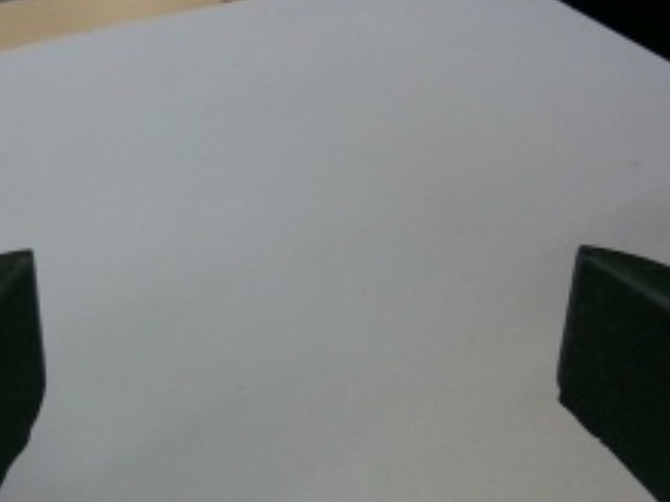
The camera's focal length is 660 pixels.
Measured from the camera, the farther of the surface at (178, 105) and the surface at (212, 338) is the surface at (178, 105).
In the comparison between the surface at (166, 194) and the surface at (29, 53), the closer to the camera is the surface at (166, 194).
From the lens, the surface at (481, 359) is about 31.5 centimetres away.
From the surface at (29, 53) to the surface at (29, 154) it is 10.9 centimetres.
In this image, the surface at (29, 154) is behind the surface at (234, 353) by roughly 5.9 centimetres.
